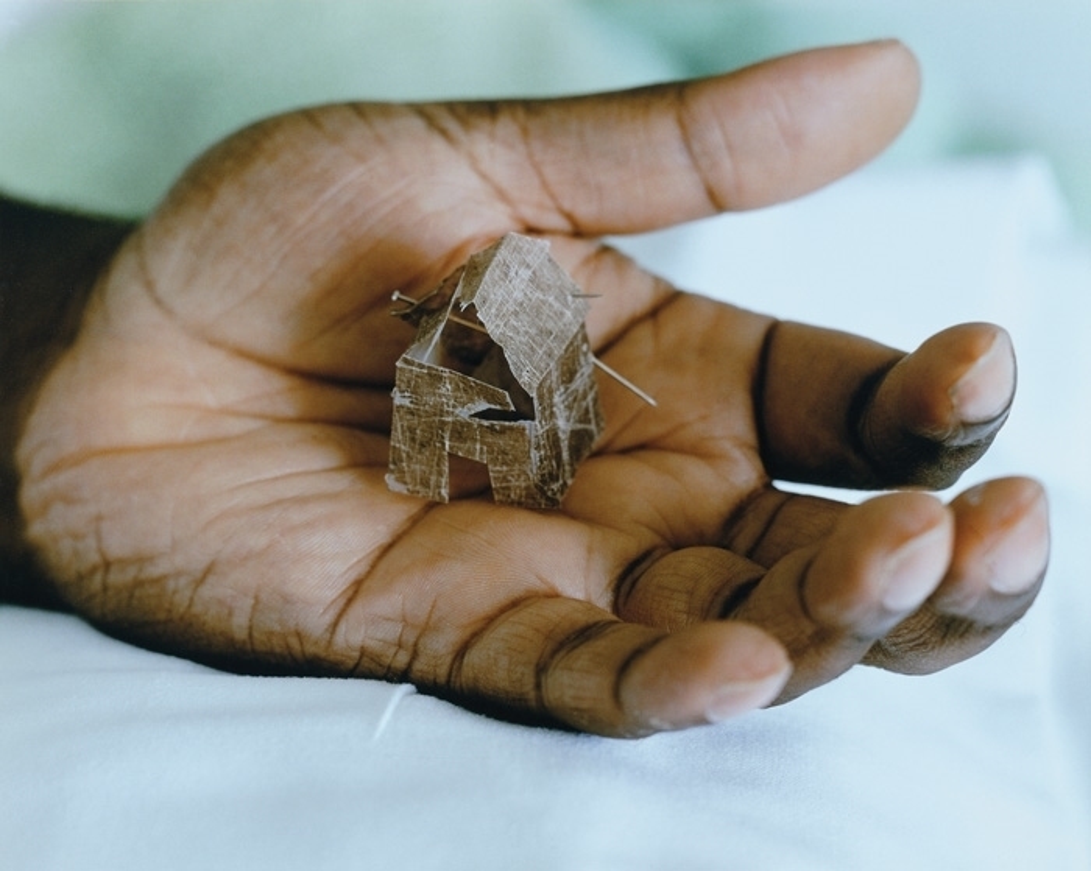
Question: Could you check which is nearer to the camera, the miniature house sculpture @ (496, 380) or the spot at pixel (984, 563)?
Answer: The spot at pixel (984, 563), I think.

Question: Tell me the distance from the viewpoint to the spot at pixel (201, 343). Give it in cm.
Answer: Its depth is about 25.2 cm.

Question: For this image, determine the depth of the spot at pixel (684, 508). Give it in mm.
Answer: Roughly 222 mm.

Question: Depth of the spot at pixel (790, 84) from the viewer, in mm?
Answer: Roughly 238 mm from the viewpoint.

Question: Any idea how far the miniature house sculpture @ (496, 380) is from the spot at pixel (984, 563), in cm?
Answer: Around 8.1 cm.

